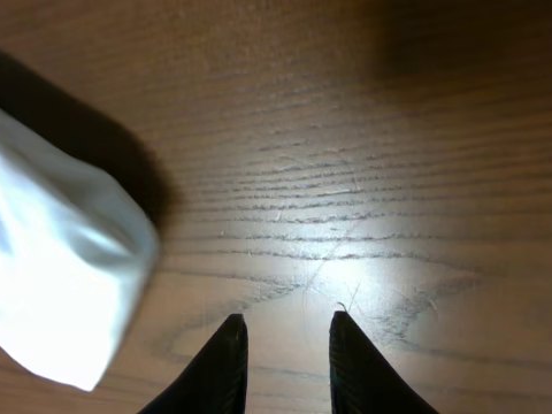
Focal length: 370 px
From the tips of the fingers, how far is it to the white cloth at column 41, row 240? About 0.128 metres straight-line.
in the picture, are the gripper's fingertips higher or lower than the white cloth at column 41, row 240 In the picture, the gripper's fingertips appear lower than the white cloth at column 41, row 240.
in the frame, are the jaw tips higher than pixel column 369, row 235 No.
